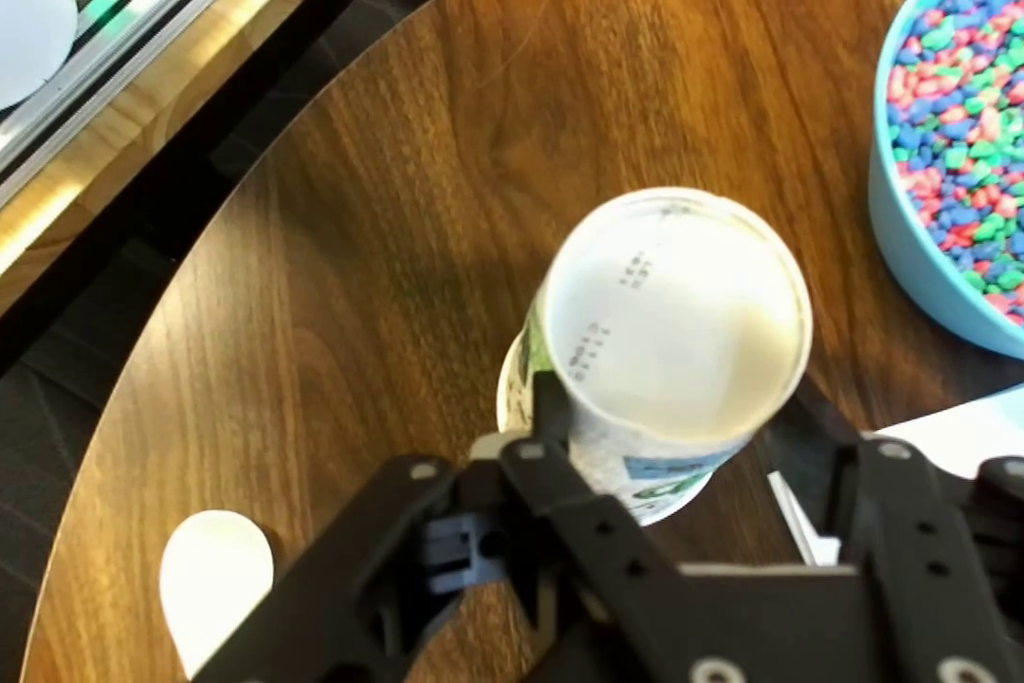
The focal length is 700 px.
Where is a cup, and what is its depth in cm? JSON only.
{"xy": [677, 323], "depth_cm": 15.7}
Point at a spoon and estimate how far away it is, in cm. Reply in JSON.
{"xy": [215, 580], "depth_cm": 23.5}
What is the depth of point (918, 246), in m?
0.22
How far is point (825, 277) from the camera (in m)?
0.28
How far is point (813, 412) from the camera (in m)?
0.14
